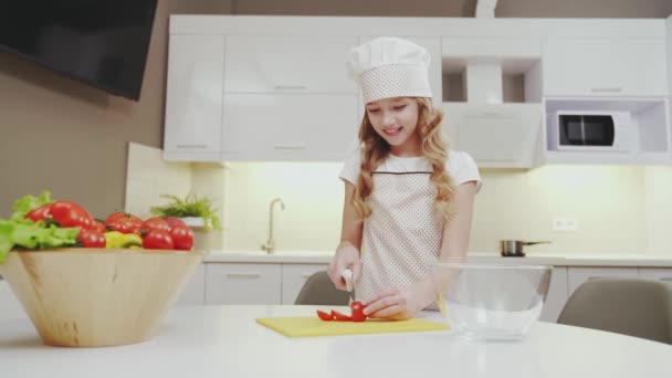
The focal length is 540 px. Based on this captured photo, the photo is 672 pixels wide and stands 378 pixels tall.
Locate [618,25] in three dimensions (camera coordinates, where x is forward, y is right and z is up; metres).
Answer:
(3.07, 1.61, 0.93)

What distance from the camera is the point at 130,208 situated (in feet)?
9.30

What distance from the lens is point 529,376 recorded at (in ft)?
1.86

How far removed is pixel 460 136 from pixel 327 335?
2.37 meters

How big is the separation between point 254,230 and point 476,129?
4.77ft

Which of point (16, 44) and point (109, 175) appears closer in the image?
point (16, 44)

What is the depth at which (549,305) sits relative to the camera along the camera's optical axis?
2588mm

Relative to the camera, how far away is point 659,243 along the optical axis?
3.11 metres

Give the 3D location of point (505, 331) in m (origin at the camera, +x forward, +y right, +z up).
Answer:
(0.77, 0.24, -0.20)

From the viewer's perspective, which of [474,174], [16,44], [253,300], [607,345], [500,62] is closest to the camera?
[607,345]

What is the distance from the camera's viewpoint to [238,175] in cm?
335

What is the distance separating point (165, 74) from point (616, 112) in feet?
8.47

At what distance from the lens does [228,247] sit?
10.9ft

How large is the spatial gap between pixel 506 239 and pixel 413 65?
7.01 ft

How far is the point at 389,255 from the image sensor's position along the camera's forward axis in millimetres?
1506

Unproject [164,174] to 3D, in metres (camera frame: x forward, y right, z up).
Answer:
(3.09, -0.99, 0.09)

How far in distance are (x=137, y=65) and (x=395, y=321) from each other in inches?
87.1

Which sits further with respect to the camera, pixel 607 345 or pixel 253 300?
pixel 253 300

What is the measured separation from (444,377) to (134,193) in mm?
2602

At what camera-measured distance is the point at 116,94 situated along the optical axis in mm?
2592

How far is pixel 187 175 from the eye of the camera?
3.30 meters

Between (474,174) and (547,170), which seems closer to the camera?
(474,174)

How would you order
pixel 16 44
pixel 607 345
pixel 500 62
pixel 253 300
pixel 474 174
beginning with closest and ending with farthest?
1. pixel 607 345
2. pixel 474 174
3. pixel 16 44
4. pixel 253 300
5. pixel 500 62
